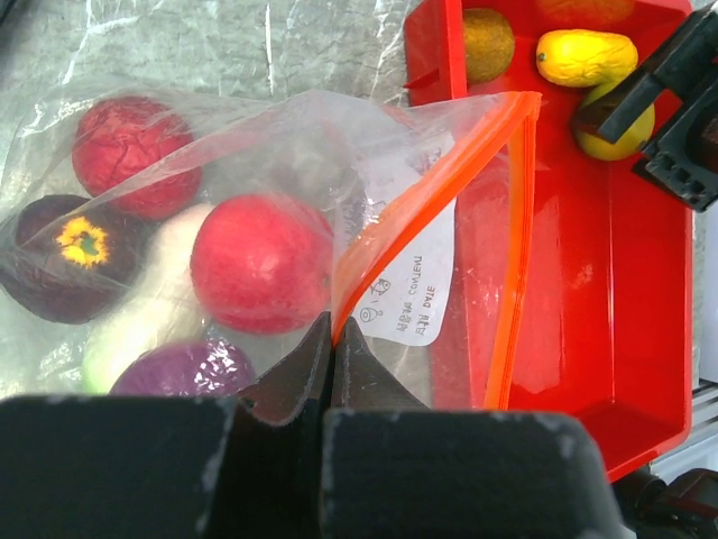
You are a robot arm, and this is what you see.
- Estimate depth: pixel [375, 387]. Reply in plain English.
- Measured from the camera, pixel [375, 387] is 8.6 cm away.
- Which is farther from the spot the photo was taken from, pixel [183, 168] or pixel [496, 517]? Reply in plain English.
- Comparing how far pixel [183, 168] and pixel [496, 517] are from the camera, the farther is pixel [183, 168].
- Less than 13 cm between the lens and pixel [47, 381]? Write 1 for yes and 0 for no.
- 0
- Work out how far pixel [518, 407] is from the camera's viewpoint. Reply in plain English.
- The camera is separated from pixel [518, 407] by 44.3 cm.
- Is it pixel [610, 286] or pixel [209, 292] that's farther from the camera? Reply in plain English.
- Measured from the camera, the farther of pixel [610, 286] and pixel [209, 292] is pixel [610, 286].
